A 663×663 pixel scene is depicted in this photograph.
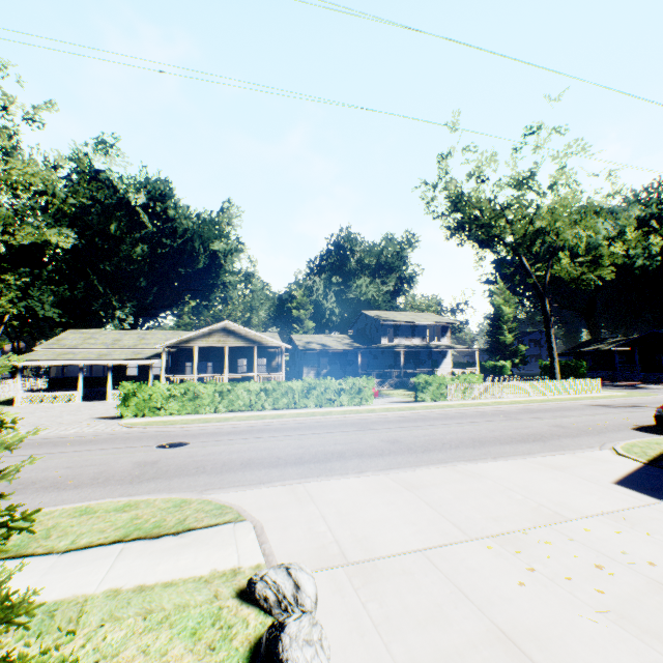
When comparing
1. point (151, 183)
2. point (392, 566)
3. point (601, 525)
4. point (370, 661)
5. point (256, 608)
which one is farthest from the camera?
point (151, 183)

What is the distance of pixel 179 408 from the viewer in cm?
1853

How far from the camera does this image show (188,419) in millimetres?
17219

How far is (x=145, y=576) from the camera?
14.4 ft

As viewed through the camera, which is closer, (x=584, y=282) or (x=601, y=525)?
(x=601, y=525)

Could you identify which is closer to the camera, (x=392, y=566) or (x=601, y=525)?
(x=392, y=566)

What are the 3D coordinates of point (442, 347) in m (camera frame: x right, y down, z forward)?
(13.06, 1.88, 38.88)

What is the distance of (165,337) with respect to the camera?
114 feet

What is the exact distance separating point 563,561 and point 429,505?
7.52ft

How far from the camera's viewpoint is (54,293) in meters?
49.0

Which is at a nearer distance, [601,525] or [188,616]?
[188,616]

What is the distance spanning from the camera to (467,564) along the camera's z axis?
4711mm

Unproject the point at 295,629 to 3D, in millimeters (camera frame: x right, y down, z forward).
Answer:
(-336, 2804, 3121)

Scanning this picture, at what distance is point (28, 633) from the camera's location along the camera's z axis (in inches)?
140

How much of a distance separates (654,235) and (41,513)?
85.5m

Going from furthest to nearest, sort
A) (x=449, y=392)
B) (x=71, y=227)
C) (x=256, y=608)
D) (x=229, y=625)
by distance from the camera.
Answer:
(x=71, y=227), (x=449, y=392), (x=256, y=608), (x=229, y=625)

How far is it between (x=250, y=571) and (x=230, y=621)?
0.76 meters

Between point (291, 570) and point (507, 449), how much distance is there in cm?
920

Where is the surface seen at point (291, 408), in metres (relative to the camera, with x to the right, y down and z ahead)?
(-2.58, 4.99, 21.45)

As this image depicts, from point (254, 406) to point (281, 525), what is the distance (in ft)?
47.1

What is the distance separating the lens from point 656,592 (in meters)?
4.09

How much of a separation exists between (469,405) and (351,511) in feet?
55.4

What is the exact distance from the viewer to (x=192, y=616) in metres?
3.80
